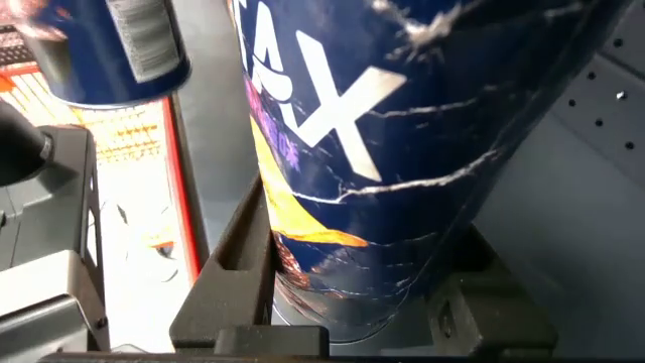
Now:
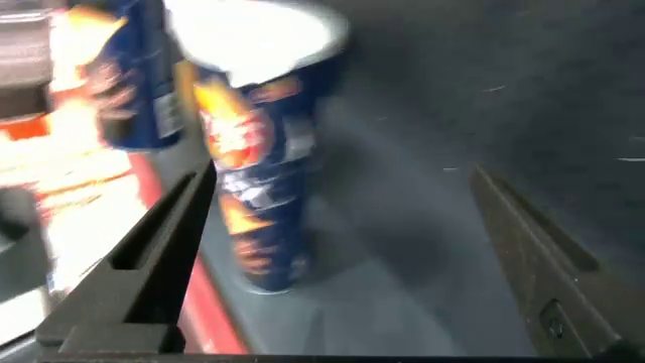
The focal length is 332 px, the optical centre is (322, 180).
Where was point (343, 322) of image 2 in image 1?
out of view
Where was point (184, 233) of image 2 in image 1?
on the gripper
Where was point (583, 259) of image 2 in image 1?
on the gripper
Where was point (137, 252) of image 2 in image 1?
on the gripper
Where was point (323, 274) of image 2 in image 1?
[391, 342]
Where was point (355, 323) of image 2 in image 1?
out of view
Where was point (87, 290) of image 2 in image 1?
on the gripper
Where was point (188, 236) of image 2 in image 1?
on the gripper
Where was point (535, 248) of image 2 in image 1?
on the gripper
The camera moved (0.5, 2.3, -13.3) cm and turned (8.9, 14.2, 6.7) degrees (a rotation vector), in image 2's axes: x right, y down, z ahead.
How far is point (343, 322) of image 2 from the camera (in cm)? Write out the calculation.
Match in image 1: out of view, so can't triangulate
Estimated depth ≈ 26.4 cm
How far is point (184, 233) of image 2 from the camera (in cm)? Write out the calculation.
Match in image 1: it moves with the camera, so can't triangulate
Estimated depth ≈ 9.2 cm
